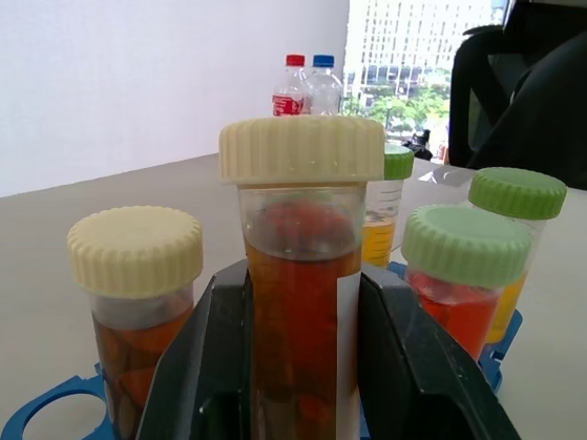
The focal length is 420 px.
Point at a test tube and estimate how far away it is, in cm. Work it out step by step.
Location: (465, 252)
Edges: (402, 244), (500, 293)
Span in pixels = sqrt((500 - 402)**2 + (293 - 244)**2) = 110 px
Physical span ~ 3.3 cm
Depth = focal length * physical span / span in pixels = 420 * 3.3 / 110 = 12.6 cm
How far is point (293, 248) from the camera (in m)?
0.078
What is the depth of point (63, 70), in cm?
53.5
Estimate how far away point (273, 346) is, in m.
0.083
